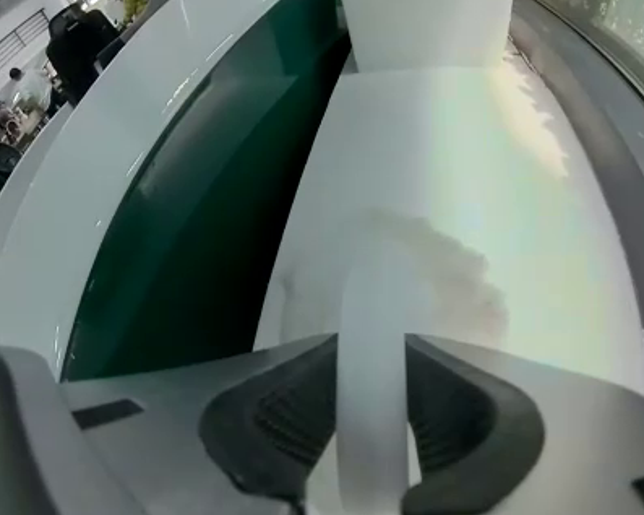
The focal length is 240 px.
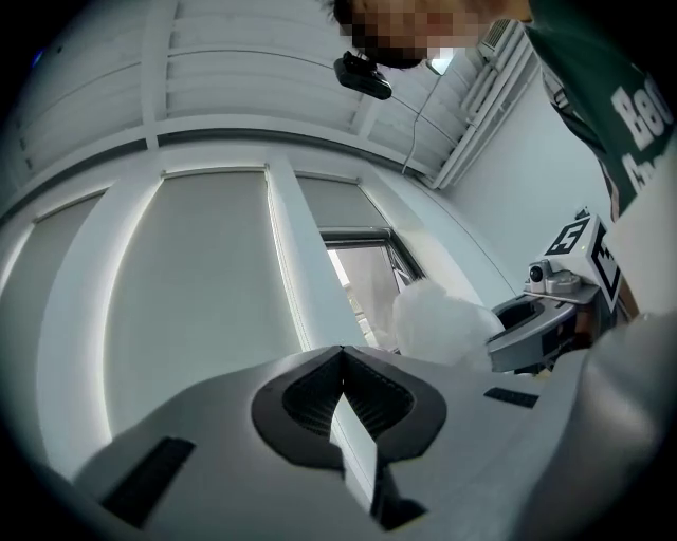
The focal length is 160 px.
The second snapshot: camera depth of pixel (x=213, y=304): 0.442 m
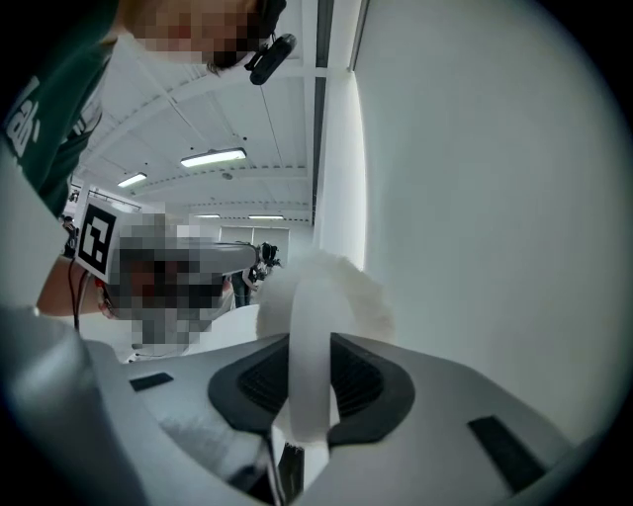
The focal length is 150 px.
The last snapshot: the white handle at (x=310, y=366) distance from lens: 0.083 m
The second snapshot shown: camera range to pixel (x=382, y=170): 1.368 m
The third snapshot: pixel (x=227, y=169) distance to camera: 2.451 m
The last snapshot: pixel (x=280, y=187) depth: 3.169 m
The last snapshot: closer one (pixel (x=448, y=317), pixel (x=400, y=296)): pixel (x=448, y=317)
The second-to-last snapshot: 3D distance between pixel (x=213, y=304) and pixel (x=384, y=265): 1.062 m
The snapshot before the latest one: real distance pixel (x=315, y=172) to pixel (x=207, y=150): 0.822 m
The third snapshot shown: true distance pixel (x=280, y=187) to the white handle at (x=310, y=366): 3.576 m
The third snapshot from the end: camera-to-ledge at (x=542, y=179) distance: 0.143 m
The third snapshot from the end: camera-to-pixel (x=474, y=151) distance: 0.171 m
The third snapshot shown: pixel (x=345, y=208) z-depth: 0.591 m
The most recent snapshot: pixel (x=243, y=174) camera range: 2.506 m
